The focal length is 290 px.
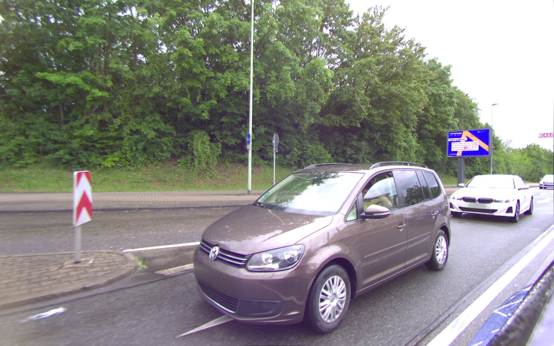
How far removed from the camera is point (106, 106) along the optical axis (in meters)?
16.7

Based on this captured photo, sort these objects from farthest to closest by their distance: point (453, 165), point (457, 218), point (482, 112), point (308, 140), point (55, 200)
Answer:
point (482, 112) > point (453, 165) > point (308, 140) > point (55, 200) > point (457, 218)

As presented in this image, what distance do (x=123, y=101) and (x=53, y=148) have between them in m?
4.60

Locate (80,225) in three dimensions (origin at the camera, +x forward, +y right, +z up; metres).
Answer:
(7.36, -4.96, -1.38)

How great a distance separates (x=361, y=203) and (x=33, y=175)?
18271mm

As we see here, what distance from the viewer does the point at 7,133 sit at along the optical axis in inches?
610

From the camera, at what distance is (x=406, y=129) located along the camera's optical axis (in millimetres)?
27848

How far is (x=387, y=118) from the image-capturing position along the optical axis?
2360 centimetres

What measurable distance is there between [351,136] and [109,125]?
738 inches

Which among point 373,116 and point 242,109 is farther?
point 373,116

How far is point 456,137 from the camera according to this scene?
30068mm

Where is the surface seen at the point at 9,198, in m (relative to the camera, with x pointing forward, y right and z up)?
(11.26, -10.36, -1.10)

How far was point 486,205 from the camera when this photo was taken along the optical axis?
29.4 feet

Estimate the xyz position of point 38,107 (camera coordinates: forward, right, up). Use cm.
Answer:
(1892, -1552, 395)

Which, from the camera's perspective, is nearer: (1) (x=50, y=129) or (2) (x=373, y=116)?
(1) (x=50, y=129)

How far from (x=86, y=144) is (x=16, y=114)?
22.7ft

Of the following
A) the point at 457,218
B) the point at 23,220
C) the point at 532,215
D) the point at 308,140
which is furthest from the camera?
the point at 308,140

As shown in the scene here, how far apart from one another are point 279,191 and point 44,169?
17573 millimetres

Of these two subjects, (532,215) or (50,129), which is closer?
(532,215)

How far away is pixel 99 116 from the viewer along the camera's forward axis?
52.5ft

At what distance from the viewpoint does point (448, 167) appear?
136ft

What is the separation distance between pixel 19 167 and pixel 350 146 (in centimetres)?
2310

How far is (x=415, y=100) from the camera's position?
2373 centimetres
